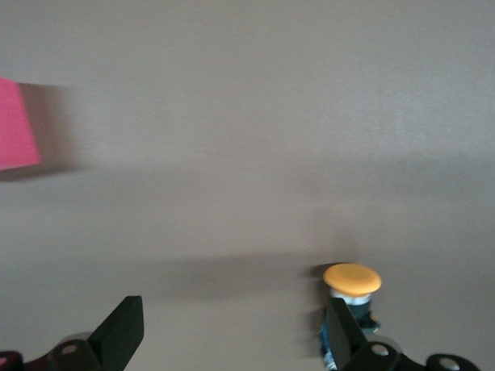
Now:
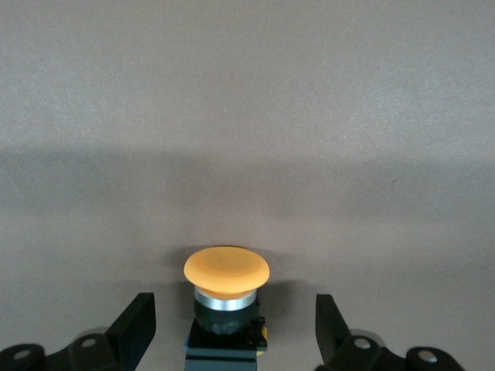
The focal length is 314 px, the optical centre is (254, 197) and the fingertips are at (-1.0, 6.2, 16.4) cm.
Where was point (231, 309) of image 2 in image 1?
[357, 304]
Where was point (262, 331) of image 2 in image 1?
[372, 318]
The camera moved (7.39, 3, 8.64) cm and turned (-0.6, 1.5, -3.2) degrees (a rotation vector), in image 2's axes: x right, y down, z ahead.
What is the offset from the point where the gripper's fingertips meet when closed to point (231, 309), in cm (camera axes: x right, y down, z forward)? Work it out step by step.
Match in image 1: (357, 304)
Lens distortion: small
Without the rotation = (357, 304) rotated by (0.6, -1.5, 3.2) degrees = (342, 305)
Parallax in x = 342 − 231 = 111 px
Pixels from centre = 342 − 254 = 88 px
Depth = (focal length × move right − pixels from centre × move ahead) ÷ parallax = (314 × 7.39 − 88 × 8.64) ÷ 111 = (2320.46 − 760.32) ÷ 111 = 1560.14 ÷ 111 = 14.1 cm
Right of the camera = (x − centre x) × depth ÷ focal length = (231 − 254) × 14.1 ÷ 314 = -1.0 cm
Down from the camera = (y − centre y) × depth ÷ focal length = (309 − 197) × 14.1 ÷ 314 = 5.0 cm
From the fingertips = (right, down, depth) − fingertips = (-1.0, 5.0, 14.1) − (-1.0, 6.2, 16.4) = (0.0, -1.2, -2.3) cm
Between the fingers? maybe
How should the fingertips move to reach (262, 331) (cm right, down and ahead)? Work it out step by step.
Match in image 1: (372, 318)
Lens distortion: small
Without the rotation = (372, 318) rotated by (0.6, -1.5, 3.2) degrees = (356, 319)
Parallax in x = 356 − 262 = 94 px
Pixels from centre = 356 − 254 = 102 px
Depth = (focal length × move right − pixels from centre × move ahead) ÷ parallax = (314 × 7.39 − 102 × 8.64) ÷ 94 = (2320.46 − 881.28) ÷ 94 = 1439.18 ÷ 94 = 15.3 cm
Right of the camera = (x − centre x) × depth ÷ focal length = (262 − 254) × 15.3 ÷ 314 = 0.4 cm
Down from the camera = (y − centre y) × depth ÷ focal length = (331 − 197) × 15.3 ÷ 314 = 6.5 cm
From the fingertips = (right, down, depth) − fingertips = (0.4, 6.5, 15.3) − (-1.0, 6.2, 16.4) = (1.4, 0.3, -1.1) cm
Between the fingers? yes
